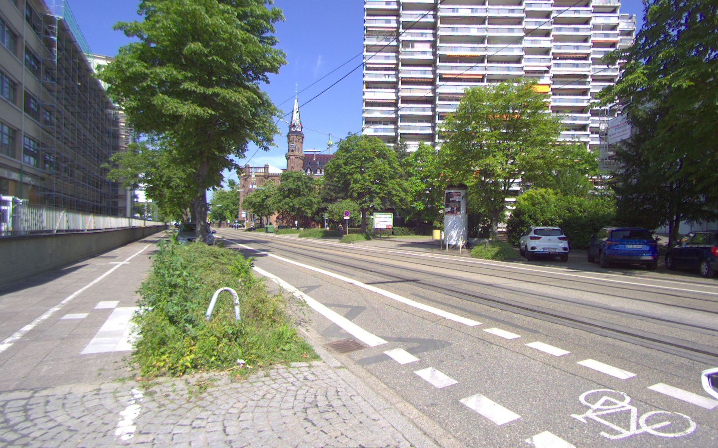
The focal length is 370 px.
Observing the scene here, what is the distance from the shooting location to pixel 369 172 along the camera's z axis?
3556 centimetres

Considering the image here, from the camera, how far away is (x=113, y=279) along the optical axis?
8.65 m

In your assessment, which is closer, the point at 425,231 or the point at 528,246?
the point at 528,246

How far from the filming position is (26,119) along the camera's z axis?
1296 inches

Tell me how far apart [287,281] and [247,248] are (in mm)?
13783

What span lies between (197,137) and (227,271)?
5.92 meters

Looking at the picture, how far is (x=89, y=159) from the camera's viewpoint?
53304mm

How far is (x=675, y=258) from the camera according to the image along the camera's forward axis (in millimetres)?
13487

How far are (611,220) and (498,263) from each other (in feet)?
34.3

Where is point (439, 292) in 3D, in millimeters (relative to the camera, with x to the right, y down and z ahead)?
(1668, 1361, 7906)

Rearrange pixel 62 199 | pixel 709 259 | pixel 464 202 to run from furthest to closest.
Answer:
pixel 62 199, pixel 464 202, pixel 709 259

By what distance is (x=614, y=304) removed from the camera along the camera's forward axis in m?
6.89

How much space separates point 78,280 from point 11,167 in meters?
31.8

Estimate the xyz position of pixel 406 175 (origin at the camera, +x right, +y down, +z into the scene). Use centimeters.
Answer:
(648, -712, 5314)

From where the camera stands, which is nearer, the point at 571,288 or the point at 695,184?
the point at 571,288

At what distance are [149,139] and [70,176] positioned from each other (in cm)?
3318

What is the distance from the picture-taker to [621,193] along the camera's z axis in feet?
62.4

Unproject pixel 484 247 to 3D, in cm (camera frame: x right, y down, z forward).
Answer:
(647, 104, 1950)

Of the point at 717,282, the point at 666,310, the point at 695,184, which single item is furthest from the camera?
the point at 695,184

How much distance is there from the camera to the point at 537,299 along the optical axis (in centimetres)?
729

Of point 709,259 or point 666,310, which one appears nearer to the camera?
point 666,310

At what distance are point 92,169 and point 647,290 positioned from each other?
2777 inches

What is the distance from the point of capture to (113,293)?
276 inches
